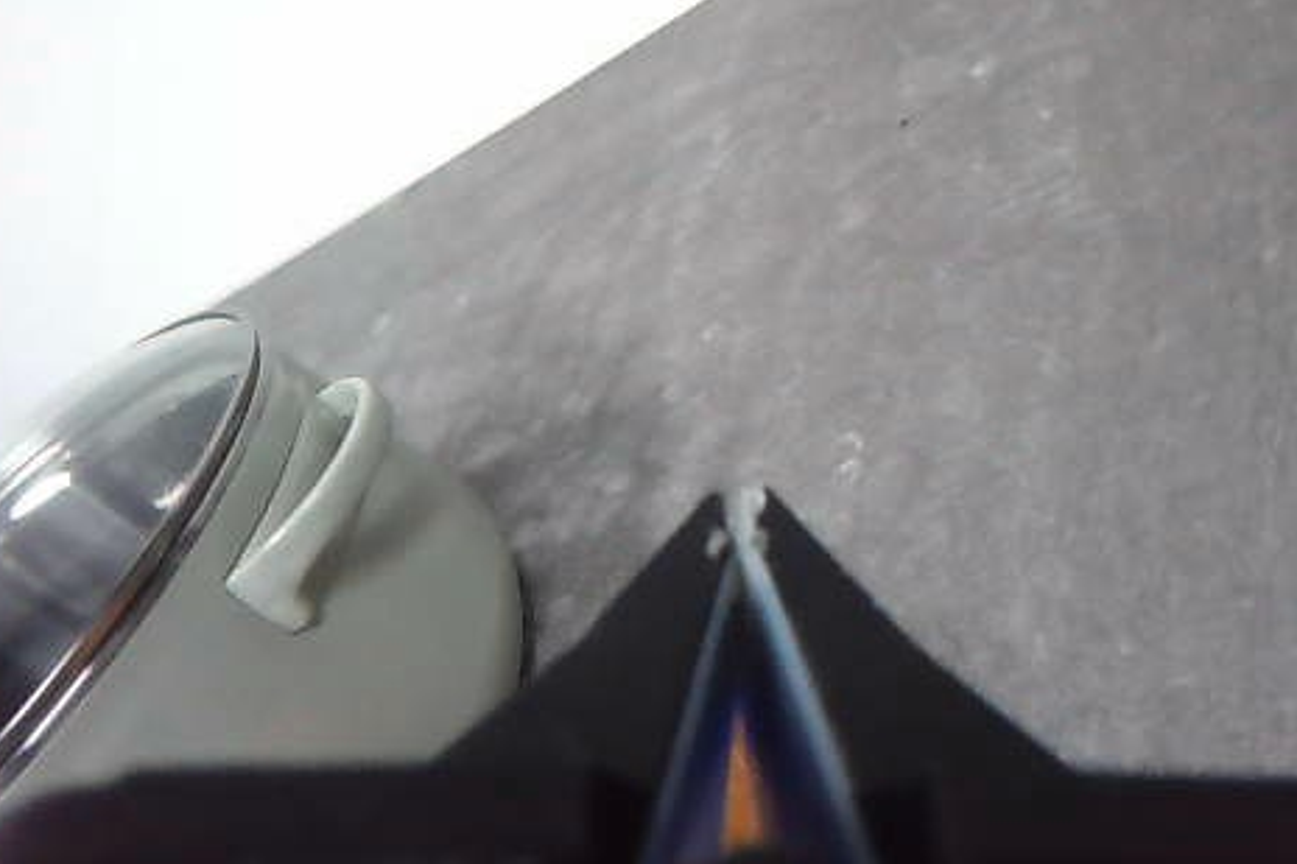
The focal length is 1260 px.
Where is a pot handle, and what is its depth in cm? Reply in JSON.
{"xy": [311, 493], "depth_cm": 32.5}
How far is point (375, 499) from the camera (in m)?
0.374
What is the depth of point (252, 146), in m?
0.923
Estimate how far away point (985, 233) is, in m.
0.440
